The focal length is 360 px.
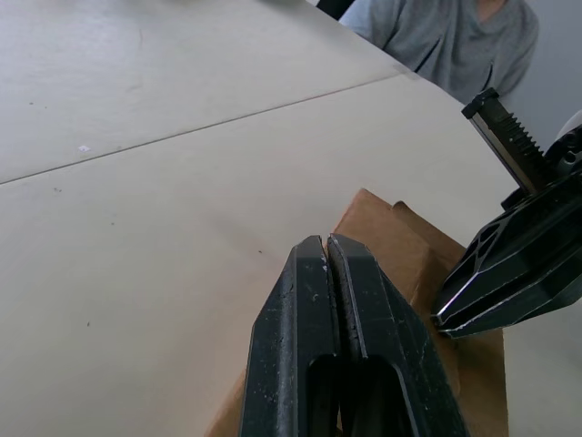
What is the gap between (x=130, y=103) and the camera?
0.234 meters

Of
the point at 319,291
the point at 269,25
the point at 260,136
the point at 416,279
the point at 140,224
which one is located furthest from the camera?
the point at 269,25

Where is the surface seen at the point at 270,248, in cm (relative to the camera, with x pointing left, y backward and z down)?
(1.1, -19.1, 1.7)

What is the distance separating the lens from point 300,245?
0.278 ft

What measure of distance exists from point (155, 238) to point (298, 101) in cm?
20.3

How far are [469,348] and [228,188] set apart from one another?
0.497 feet

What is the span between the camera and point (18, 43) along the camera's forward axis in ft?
0.767

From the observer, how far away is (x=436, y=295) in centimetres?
11.7

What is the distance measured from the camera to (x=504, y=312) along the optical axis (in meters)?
0.102

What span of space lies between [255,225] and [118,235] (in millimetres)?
70

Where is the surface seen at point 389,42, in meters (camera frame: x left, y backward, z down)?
(-0.207, -0.744, -0.363)

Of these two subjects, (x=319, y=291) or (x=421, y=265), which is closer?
(x=319, y=291)

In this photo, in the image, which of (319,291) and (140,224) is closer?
(319,291)

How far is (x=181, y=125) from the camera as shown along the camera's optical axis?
239 millimetres

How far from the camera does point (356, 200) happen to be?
0.149 metres

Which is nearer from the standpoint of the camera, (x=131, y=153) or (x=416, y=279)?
(x=416, y=279)

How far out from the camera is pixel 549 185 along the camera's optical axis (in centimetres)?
12.8

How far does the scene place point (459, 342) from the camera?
110mm

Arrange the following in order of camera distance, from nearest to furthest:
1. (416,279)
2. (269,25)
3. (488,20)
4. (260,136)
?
(416,279) < (260,136) < (269,25) < (488,20)

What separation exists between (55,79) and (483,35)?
0.797 meters

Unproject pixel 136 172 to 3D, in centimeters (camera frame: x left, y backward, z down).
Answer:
(8.4, -19.7, -2.4)

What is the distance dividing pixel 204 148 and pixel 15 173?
0.331 feet

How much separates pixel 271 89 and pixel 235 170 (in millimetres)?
124
